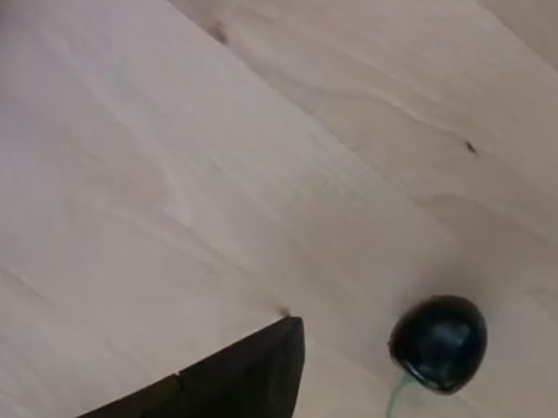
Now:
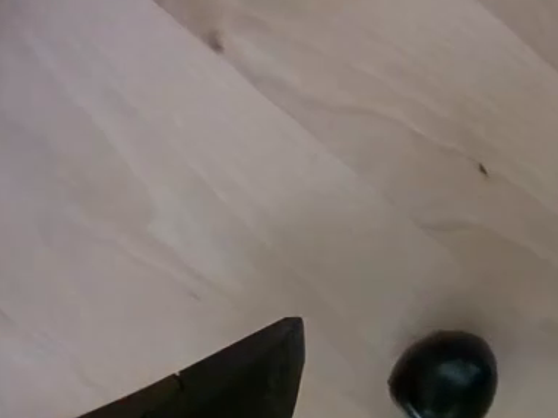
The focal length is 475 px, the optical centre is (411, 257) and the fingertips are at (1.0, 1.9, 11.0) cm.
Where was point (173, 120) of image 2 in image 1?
[184, 109]
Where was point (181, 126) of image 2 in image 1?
[192, 114]
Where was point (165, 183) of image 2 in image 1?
[180, 168]
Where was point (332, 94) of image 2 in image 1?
[330, 81]
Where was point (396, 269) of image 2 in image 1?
[394, 242]
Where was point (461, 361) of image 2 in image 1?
[454, 322]
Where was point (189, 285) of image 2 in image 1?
[206, 261]
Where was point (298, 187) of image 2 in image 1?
[303, 169]
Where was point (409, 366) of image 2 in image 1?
[407, 328]
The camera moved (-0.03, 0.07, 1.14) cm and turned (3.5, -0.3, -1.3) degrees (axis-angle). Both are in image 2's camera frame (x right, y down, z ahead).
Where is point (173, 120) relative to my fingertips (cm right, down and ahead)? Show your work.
In image 1: (184, 109)
Lens distortion: small
Corrected for the turn = (184, 109) rotated by (-3.5, 0.3, 1.3) degrees = (194, 136)
Parallax in x = 194 - 173 = 21 px
Pixels from centre = 194 - 411 = -217 px
Depth = (focal length × move right - pixels from centre × move ahead) / parallax = (475 × (-0.03) - (-217) × 1.14) / 21 = (-14.25 - (-247.38)) / 21 = 233.13 / 21 = 11.1 cm
Right of the camera = (x - centre x) × depth / focal length = (173 - 411) × 11.1 / 475 = -5.6 cm
Down from the camera = (y - centre y) × depth / focal length = (120 - 257) × 11.1 / 475 = -3.2 cm
Offset = (right, down, depth) - fingertips = (-5.6, -3.2, 11.1) - (1.0, 1.9, 11.0) = (-6.6, -5.1, 0.1) cm
Is that point where the fingertips would close? no
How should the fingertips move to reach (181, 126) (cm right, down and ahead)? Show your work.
In image 1: (192, 114)
Lens distortion: small
Corrected for the turn = (192, 114) rotated by (-3.5, 0.3, 1.3) degrees = (202, 141)
Parallax in x = 202 - 181 = 21 px
Pixels from centre = 202 - 411 = -209 px
Depth = (focal length × move right - pixels from centre × move ahead) / parallax = (475 × (-0.03) - (-209) × 1.14) / 21 = (-14.25 - (-238.26)) / 21 = 224.01 / 21 = 10.7 cm
Right of the camera = (x - centre x) × depth / focal length = (181 - 411) × 10.7 / 475 = -5.2 cm
Down from the camera = (y - centre y) × depth / focal length = (126 - 257) × 10.7 / 475 = -3.0 cm
Offset = (right, down, depth) - fingertips = (-5.2, -3.0, 10.7) - (1.0, 1.9, 11.0) = (-6.2, -4.9, -0.3) cm
Is that point where the fingertips would close? no
